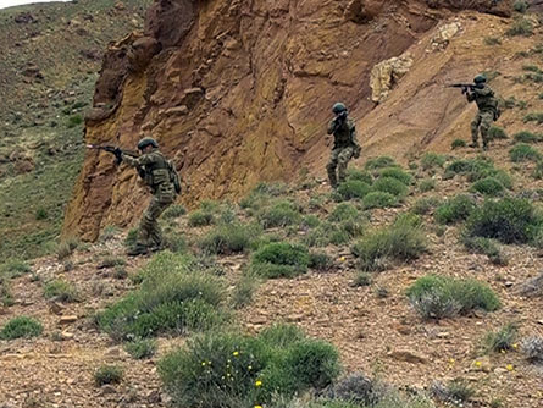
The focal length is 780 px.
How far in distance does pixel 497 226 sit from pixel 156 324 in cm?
559

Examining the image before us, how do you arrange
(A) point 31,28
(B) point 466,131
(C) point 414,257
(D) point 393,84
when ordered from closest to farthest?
(C) point 414,257
(B) point 466,131
(D) point 393,84
(A) point 31,28

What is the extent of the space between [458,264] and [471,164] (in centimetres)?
573

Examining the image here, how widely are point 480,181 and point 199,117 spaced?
11.9m

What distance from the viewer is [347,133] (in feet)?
50.3

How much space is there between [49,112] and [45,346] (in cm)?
4208

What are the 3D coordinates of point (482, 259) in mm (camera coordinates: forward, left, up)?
(10412, -2674, -702)

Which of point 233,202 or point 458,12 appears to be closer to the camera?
point 233,202

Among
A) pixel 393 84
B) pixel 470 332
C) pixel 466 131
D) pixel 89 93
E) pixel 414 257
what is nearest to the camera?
pixel 470 332

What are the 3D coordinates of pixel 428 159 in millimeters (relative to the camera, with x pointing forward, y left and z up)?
(16613, -3216, 931)

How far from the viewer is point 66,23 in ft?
195

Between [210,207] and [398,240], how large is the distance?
6.02 m

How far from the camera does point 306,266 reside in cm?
1049

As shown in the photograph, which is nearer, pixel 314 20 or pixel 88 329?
pixel 88 329

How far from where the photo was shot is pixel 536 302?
8.62 m

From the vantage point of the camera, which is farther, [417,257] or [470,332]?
[417,257]

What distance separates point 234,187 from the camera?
2165 cm

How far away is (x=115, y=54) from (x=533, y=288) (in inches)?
855

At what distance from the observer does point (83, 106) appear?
47560 mm

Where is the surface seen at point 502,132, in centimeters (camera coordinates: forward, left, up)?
(1799, -507, 160)

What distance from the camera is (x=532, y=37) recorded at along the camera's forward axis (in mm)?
23280

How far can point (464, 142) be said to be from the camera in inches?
711

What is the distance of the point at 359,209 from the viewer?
530 inches
